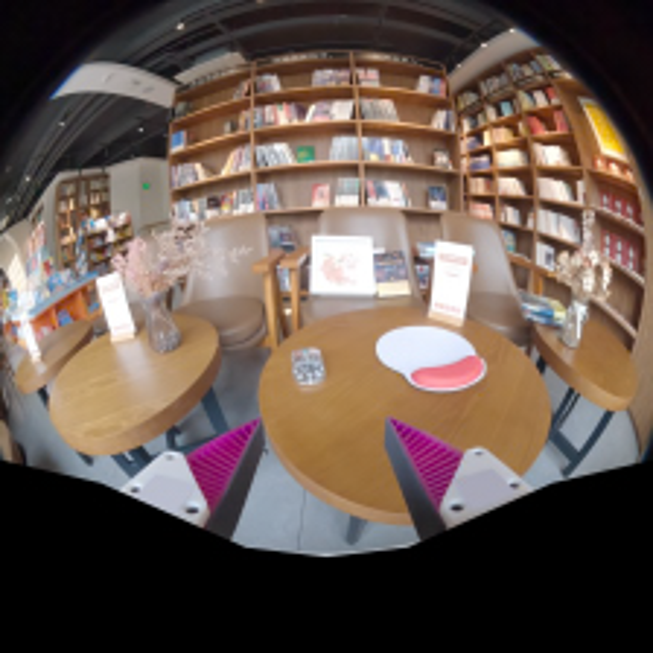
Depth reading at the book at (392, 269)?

Approximately 1153 millimetres.

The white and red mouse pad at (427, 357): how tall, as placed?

It stands 20 millimetres high.

